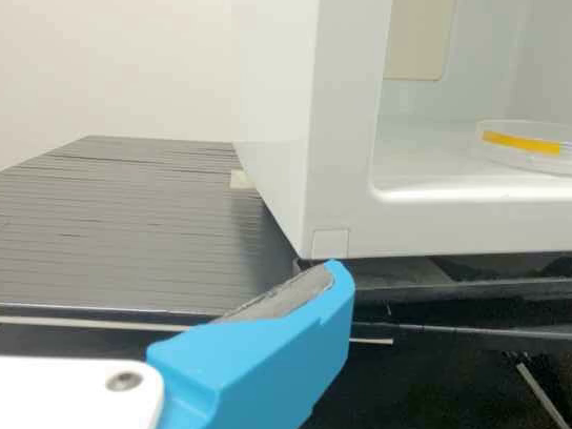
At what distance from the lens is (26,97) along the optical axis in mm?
848

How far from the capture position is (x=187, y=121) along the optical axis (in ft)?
2.843

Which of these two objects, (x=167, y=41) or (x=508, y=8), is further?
(x=167, y=41)

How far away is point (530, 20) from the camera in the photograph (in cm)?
48.2

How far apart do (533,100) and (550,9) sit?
0.276ft

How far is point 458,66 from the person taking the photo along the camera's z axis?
1.630 ft

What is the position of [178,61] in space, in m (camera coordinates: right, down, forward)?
(-0.189, -0.269, 0.830)

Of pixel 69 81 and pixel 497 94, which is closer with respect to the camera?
pixel 497 94

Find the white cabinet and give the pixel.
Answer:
[342, 174]

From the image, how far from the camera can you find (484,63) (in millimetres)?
497

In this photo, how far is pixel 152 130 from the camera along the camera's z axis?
872 millimetres

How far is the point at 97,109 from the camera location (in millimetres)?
857

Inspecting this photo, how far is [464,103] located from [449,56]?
52mm

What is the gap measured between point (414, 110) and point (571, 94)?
5.55 inches

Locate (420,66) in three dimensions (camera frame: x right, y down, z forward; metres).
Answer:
(0.138, -0.152, 0.495)

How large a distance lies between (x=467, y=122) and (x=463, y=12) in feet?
0.359

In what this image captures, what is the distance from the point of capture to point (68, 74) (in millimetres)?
836
